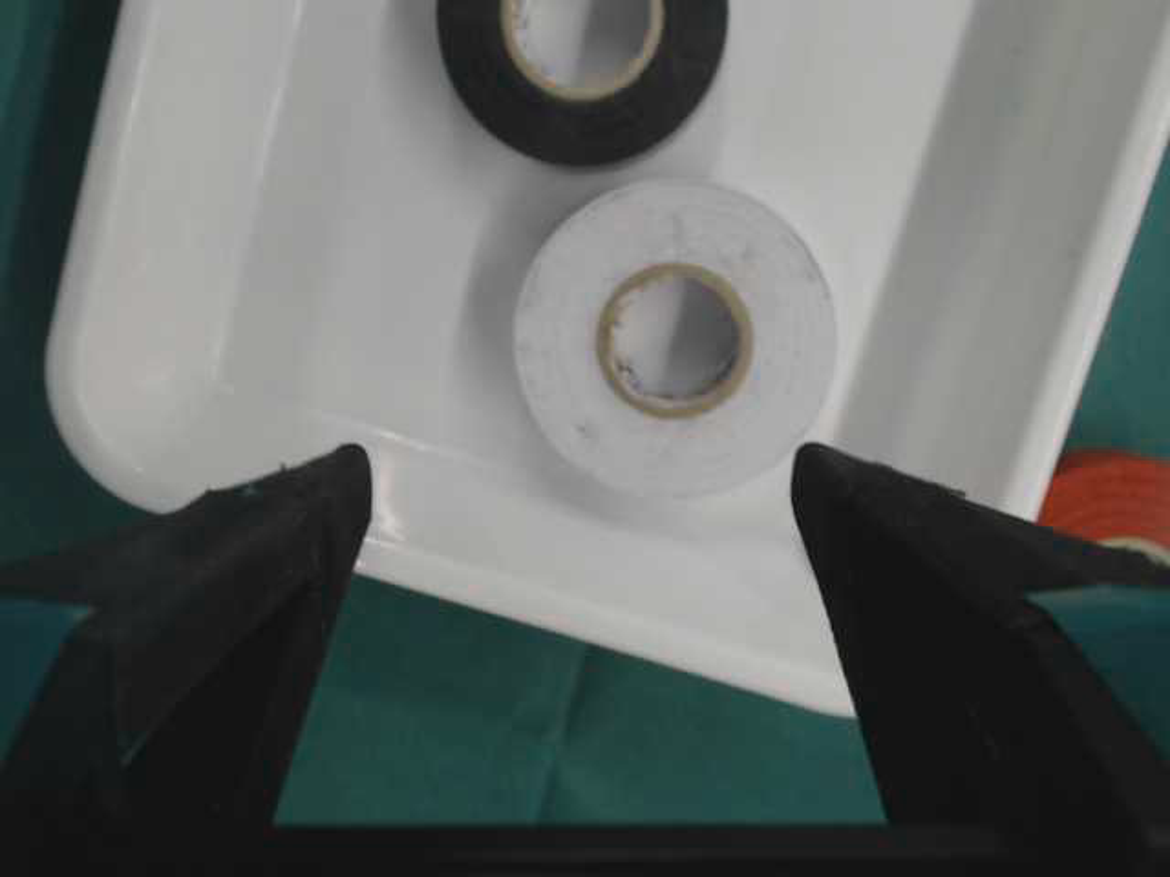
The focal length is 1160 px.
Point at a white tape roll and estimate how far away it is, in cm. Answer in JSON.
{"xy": [677, 333], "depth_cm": 29.5}
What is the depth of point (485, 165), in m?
0.292
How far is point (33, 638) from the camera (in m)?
0.093
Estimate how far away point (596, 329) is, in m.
0.286
